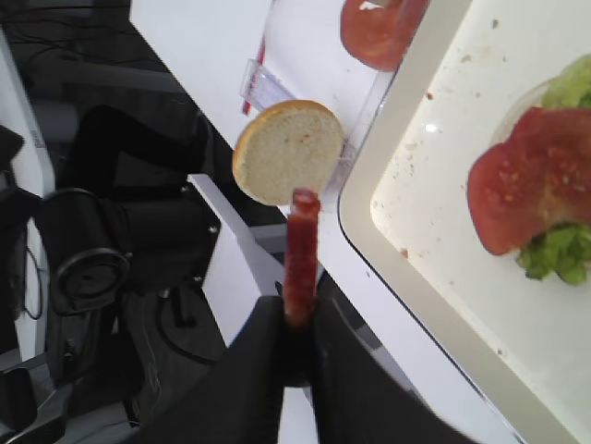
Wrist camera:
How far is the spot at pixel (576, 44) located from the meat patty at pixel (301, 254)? 197 mm.
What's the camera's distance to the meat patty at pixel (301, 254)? 111 mm.
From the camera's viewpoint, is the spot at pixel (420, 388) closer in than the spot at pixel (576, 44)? Nope.
